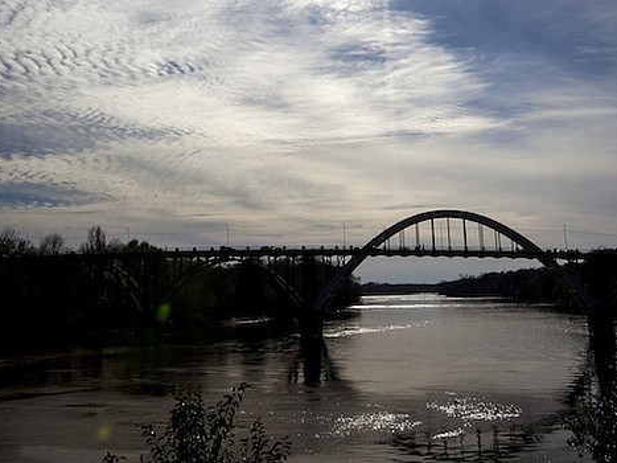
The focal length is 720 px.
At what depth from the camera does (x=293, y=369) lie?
143 ft

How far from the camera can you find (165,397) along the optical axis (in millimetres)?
31239

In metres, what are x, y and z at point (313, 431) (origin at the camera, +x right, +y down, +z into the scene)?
(0.16, 6.31, 22.85)

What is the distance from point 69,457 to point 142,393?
13.5 meters

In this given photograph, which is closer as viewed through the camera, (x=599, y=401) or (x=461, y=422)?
(x=599, y=401)

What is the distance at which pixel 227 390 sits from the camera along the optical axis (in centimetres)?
3303

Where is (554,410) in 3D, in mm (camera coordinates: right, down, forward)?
(8963, 6539, 26612)

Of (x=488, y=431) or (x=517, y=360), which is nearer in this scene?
(x=488, y=431)

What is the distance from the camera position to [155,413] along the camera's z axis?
87.2 feet

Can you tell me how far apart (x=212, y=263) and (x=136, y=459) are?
59.8m

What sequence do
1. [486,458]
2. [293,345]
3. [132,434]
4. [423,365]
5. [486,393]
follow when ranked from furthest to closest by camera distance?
[293,345]
[423,365]
[486,393]
[132,434]
[486,458]

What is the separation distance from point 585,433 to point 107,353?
48.3 metres

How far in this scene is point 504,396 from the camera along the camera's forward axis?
101ft

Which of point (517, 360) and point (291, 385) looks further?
point (517, 360)

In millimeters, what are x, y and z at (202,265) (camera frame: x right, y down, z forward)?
(-11308, 3619, 77314)

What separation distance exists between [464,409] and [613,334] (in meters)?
45.4

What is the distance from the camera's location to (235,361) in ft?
157

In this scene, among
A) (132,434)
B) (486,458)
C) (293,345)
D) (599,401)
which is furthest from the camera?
(293,345)

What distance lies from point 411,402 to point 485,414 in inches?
151

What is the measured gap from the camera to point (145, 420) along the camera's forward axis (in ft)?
82.4

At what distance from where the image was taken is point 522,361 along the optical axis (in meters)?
45.8

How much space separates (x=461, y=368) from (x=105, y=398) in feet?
69.1

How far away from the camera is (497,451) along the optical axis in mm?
19543
